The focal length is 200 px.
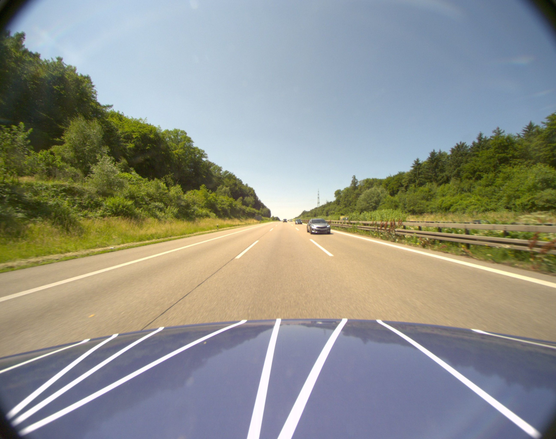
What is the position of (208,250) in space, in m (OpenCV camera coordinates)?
(-3.98, 1.59, 10.96)

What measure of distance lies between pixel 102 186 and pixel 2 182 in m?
6.77

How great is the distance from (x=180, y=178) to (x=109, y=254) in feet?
255

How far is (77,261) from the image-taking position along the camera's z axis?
8687 millimetres

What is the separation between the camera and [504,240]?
6540mm

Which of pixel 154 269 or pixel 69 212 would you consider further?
pixel 69 212

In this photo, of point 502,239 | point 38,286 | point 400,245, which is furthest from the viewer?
point 400,245

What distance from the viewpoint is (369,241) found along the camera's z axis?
12652 millimetres

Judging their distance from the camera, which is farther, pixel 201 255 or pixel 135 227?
pixel 135 227

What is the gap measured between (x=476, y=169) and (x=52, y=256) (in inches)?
2966

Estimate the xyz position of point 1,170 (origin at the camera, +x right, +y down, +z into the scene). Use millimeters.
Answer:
(-16665, -3040, 11715)

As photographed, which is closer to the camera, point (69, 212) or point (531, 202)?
point (69, 212)

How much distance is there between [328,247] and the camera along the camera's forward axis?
34.3 ft

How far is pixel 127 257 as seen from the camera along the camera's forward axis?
9.19 m

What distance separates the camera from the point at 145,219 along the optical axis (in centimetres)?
2044

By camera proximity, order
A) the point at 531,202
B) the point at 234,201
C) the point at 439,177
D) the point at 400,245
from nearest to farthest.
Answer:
the point at 400,245
the point at 531,202
the point at 234,201
the point at 439,177

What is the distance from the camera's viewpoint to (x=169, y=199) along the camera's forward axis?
31.1 metres

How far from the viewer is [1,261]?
26.6ft

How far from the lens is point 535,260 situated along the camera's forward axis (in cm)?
555

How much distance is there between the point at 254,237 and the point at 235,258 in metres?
9.35

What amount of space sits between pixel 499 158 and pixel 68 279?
7412 cm

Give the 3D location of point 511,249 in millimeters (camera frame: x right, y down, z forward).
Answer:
(6896, 830, 5786)

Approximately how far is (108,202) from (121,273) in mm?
15822
